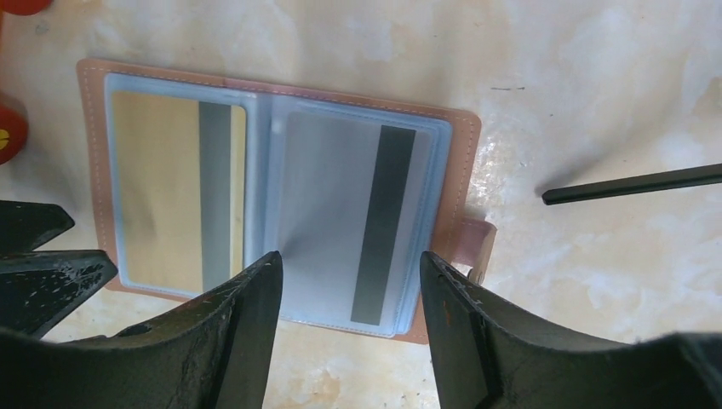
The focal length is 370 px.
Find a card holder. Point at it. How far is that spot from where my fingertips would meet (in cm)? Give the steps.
Where the fingertips would meet: pixel (351, 257), depth ≈ 14.9 cm
Card holder: pixel (249, 168), depth ≈ 15.7 cm
Ahead = object depth − fingertip depth = 15.7 − 14.9 = 0.8 cm
Right of the fingertips ≈ -4.4 cm
Down from the fingertips ≈ -3.7 cm
Distance = √(ahead² + right² + down²) = √(0.8² + (-4.4)² + (-3.7)²) = 5.8 cm
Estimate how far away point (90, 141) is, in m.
0.159
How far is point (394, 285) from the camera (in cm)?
16.2
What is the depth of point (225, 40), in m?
0.142
